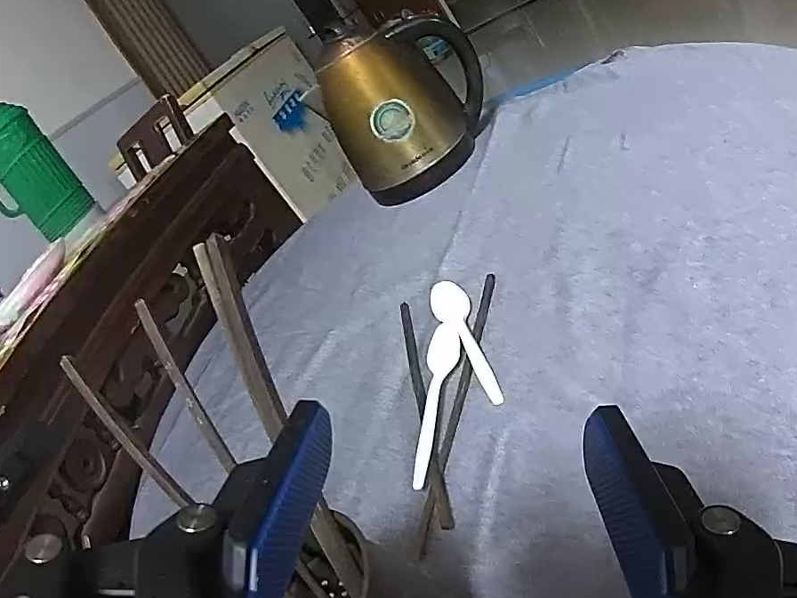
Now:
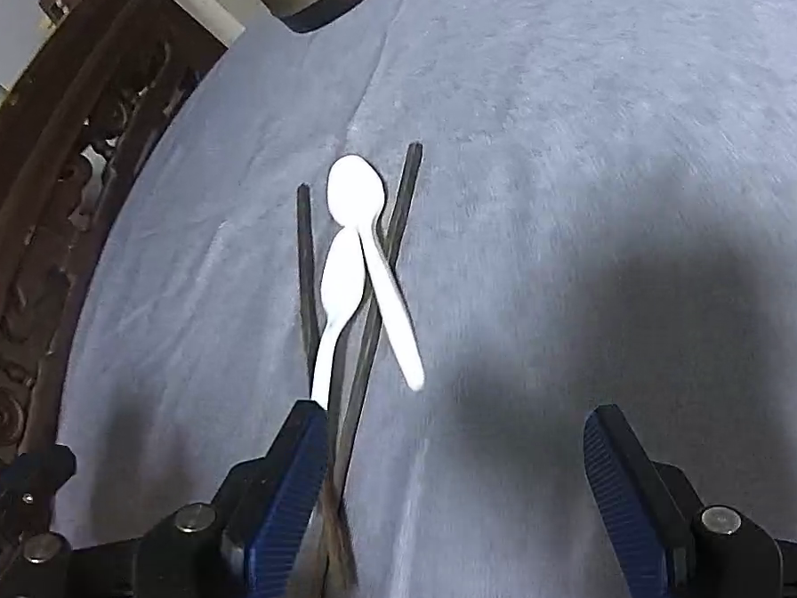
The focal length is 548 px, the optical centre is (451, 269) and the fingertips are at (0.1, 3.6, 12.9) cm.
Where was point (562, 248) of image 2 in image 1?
[589, 323]
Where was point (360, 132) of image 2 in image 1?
[449, 270]
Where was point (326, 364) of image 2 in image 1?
[434, 400]
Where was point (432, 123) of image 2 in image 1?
[502, 264]
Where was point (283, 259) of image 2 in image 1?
[390, 349]
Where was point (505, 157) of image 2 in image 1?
[552, 280]
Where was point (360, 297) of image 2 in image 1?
[457, 360]
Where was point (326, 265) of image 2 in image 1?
[430, 345]
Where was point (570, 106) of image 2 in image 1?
[593, 249]
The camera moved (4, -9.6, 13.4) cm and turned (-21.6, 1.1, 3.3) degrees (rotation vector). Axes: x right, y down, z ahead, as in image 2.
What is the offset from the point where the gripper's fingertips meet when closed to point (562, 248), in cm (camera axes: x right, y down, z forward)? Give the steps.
Same point in image 1: (589, 323)
Lens distortion: small
With the camera's turn undone = (589, 323) rotated by (21.6, -1.1, -3.3) degrees = (580, 104)
Disparity in y = 104 - 248 = -144 px
Pixels from centre = 104 - 269 = -165 px
Depth = (focal length × move down - pixels from centre × move ahead) / disparity = (548 × (-9.6) - (-165) × 13.4) / (-144) = (-5260.8 - (-2211)) / (-144) = -3049.8 / (-144) = 21.2 cm
Right of the camera = (x - centre x) × depth / focal length = (562 - 451) × 21.2 / 548 = 4.3 cm
Down from the camera = (y - centre y) × depth / focal length = (248 - 269) × 21.2 / 548 = -0.8 cm
From the fingertips = (right, down, depth) - fingertips = (4.3, -0.8, 21.2) - (0.1, 3.6, 12.9) = (4.2, -4.4, 8.3) cm
Would the fingertips close on that exact spot? no
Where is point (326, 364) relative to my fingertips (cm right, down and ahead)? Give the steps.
Same point in image 1: (434, 400)
Lens distortion: small
With the camera's turn undone = (434, 400) rotated by (21.6, -1.1, -3.3) degrees = (425, 192)
Disparity in y = 192 - 364 = -172 px
Pixels from centre = 192 - 269 = -77 px
Depth = (focal length × move down - pixels from centre × move ahead) / disparity = (548 × (-9.6) - (-77) × 13.4) / (-172) = (-5260.8 - (-1031.8)) / (-172) = -4229 / (-172) = 24.6 cm
Right of the camera ≈ -5.8 cm
Down from the camera ≈ 4.4 cm
From the fingertips = (right, down, depth) - fingertips = (-5.8, 4.4, 24.6) - (0.1, 3.6, 12.9) = (-5.9, 0.8, 11.7) cm
Would the fingertips close on that exact spot? no
